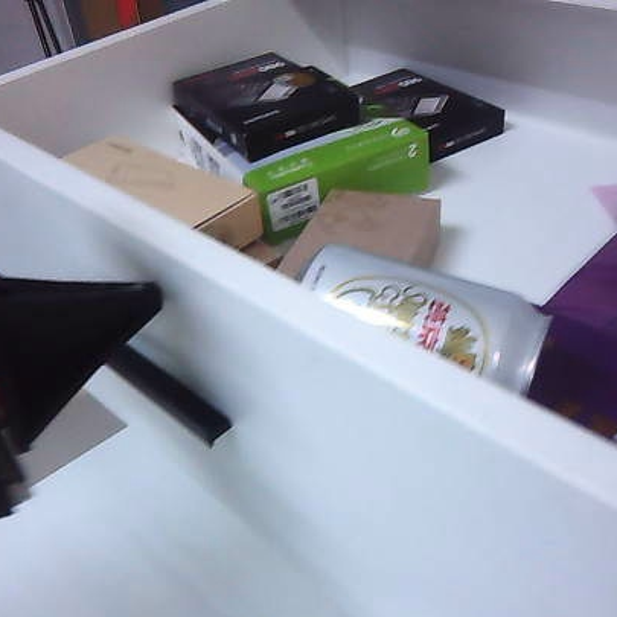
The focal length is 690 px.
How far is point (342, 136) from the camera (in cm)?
52.8
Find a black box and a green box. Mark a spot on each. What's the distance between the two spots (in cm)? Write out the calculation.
Black box: pixel (264, 102), depth ≈ 53.3 cm
Green box: pixel (380, 156), depth ≈ 51.3 cm
Offset across the image ≈ 9.9 cm
Depth offset = 53.3 - 51.3 = 2.0 cm
Total distance = sqrt(offset across the image^2 + depth offset^2) = sqrt(9.9^2 + 2.0^2) = 10.1 cm
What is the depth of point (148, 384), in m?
0.350
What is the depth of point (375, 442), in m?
0.244
